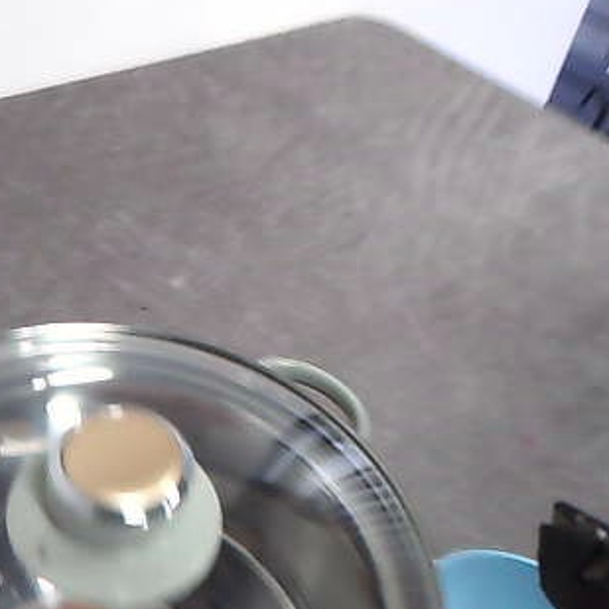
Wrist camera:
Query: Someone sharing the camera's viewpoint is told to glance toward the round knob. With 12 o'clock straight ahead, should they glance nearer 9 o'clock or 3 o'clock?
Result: 9 o'clock
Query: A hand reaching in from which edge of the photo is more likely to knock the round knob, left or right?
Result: Left
